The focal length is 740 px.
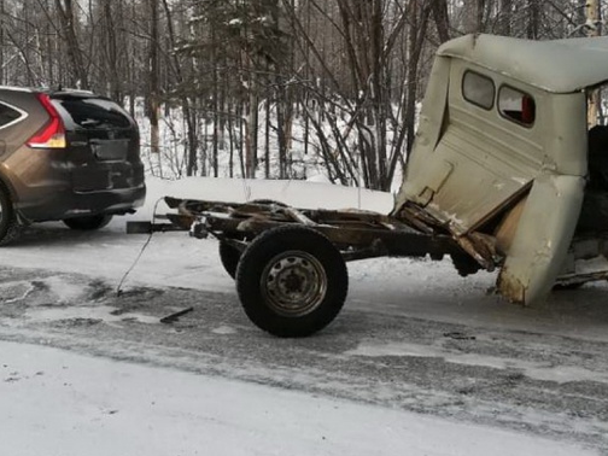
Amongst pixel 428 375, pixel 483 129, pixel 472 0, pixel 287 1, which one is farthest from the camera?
pixel 472 0

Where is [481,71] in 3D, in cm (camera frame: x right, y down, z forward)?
(133, -117, 555)

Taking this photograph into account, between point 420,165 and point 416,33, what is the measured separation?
6746 millimetres

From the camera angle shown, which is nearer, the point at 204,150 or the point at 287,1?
the point at 287,1

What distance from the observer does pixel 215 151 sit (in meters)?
20.1

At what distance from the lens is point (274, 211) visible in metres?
6.09

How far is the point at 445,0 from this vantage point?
39.4 feet

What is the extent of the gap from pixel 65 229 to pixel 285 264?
197 inches

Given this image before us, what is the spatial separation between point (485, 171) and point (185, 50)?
13615 mm

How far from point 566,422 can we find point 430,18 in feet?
32.3

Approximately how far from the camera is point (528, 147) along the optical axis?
5.10m

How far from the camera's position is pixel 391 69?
44.3ft

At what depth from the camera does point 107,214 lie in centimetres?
856

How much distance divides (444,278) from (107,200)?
382 cm

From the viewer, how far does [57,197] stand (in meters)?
7.85

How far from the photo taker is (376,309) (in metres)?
6.00

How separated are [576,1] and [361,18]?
4591 mm

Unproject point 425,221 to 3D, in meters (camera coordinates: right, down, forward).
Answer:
(0.96, -0.05, 5.88)

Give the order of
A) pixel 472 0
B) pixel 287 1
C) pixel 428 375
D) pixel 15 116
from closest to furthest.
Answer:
pixel 428 375 → pixel 15 116 → pixel 287 1 → pixel 472 0

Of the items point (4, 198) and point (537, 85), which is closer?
point (537, 85)

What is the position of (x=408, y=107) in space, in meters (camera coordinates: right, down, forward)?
(1.73, -1.99, 12.28)

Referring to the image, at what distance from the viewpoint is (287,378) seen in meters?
4.42

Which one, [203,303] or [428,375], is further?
[203,303]
